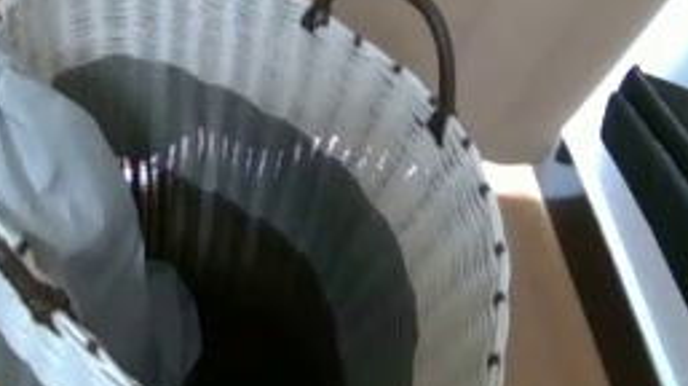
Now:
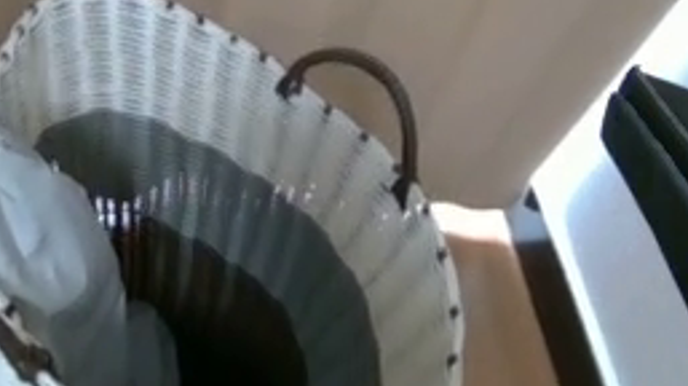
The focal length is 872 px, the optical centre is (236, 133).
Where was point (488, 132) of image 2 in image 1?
[518, 80]
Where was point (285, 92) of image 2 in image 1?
[310, 25]
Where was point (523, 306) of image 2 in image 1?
[555, 264]
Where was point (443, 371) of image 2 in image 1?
[488, 310]
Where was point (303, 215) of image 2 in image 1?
[331, 160]
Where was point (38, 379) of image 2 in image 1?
[54, 320]
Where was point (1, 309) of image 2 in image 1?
[13, 246]
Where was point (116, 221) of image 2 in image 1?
[133, 177]
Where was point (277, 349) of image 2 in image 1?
[303, 304]
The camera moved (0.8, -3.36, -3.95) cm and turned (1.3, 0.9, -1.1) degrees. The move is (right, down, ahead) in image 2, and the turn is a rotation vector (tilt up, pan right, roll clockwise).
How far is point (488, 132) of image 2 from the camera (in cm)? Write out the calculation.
Match in image 1: (518, 80)
Lens distortion: small
Corrected for the turn = (518, 80) rotated by (-1.3, -0.9, 1.1) degrees = (503, 105)
Disparity in y = 105 - 132 = -27 px
Pixels from centre = 105 - 133 = -28 px
Depth = (focal length × move down - pixels from centre × move ahead) / disparity = (872 × (-3.36) - (-28) × (-3.95)) / (-27) = (-2929.92 - 110.6) / (-27) = -3040.52 / (-27) = 112.6 cm
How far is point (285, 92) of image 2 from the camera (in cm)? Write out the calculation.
Match in image 1: (310, 25)
Lens distortion: small
Corrected for the turn = (310, 25) rotated by (-1.3, -0.9, 1.1) degrees = (298, 46)
Disparity in y = 46 - 92 = -46 px
Pixels from centre = 46 - 133 = -87 px
Depth = (focal length × move down - pixels from centre × move ahead) / disparity = (872 × (-3.36) - (-87) × (-3.95)) / (-46) = (-2929.92 - 343.65) / (-46) = -3273.57 / (-46) = 71.2 cm
